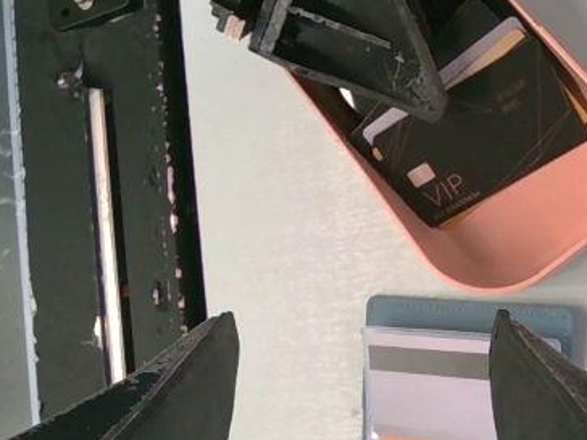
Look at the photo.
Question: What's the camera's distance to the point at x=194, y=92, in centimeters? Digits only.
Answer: 42.3

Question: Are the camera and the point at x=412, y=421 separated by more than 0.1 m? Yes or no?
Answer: yes

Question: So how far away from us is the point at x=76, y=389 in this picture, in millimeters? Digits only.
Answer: 446

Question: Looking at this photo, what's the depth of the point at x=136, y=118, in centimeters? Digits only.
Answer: 44.2

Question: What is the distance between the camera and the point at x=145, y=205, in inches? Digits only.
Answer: 17.0

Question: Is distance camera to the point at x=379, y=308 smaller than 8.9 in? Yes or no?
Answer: no

